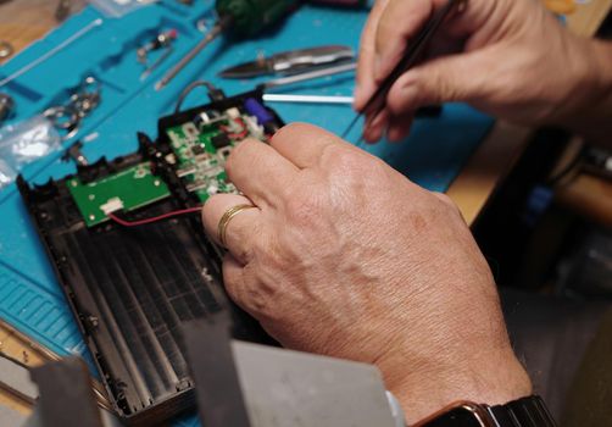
width of the black vented panel? Answer in mm.
About 77 mm.

Give your best guess for how wide the metal tool on mat near <290, 62> is. Answer in mm.
About 14 mm.

I want to know how far the red wire near <154, 218> is from the metal tool on mat near <290, 62>. Answer in mm.
About 157 mm.

How far is it from the green circuit board near <117, 193> over to the black cable near <196, 84>? Answer in mm.
About 93 mm.

Tell me the actual length of the metal tool on mat near <290, 62>. Answer in mm.
About 84 mm.

Would you say the black vented panel or the black cable near <196, 84> is farther from the camera?
The black cable.

Compute the real length of the green circuit board near <117, 193>. Answer in mm.
About 43 mm.

